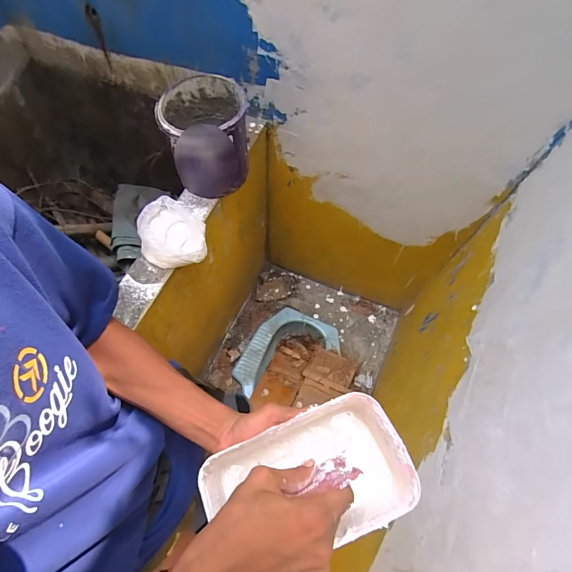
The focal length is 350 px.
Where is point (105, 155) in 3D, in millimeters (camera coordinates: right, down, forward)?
(-660, -466, 1233)

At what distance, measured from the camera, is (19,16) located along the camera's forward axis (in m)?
0.948

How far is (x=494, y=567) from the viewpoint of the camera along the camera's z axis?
389 mm

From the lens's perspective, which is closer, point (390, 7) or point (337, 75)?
point (390, 7)

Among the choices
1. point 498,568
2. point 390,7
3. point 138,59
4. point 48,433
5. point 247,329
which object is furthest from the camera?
point 247,329

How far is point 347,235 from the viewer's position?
3.991 feet

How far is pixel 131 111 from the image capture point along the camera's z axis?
1.090 meters

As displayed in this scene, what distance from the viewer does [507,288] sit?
0.674 meters

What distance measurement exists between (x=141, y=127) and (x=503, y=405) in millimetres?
1184

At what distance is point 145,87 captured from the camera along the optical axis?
1.012 metres

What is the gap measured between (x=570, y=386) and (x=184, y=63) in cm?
101.0

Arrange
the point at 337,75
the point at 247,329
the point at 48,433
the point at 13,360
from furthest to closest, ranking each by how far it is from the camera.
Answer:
the point at 247,329 → the point at 337,75 → the point at 48,433 → the point at 13,360

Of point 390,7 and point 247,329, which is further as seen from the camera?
point 247,329

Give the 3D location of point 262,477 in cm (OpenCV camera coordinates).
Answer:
(-2.0, 15.4, 26.7)

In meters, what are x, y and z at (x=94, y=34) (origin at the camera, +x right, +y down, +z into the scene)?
(-0.510, -0.657, 0.920)

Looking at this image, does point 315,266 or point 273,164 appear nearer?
point 273,164

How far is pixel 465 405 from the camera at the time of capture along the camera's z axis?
2.041 ft

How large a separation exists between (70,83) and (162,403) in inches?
45.77

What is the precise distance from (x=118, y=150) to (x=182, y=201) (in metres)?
0.560

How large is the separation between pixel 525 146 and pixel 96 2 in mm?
1033

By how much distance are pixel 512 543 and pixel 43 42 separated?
1.496 metres

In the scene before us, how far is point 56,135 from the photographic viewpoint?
3.895 feet

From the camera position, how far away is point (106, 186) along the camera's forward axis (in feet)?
5.019
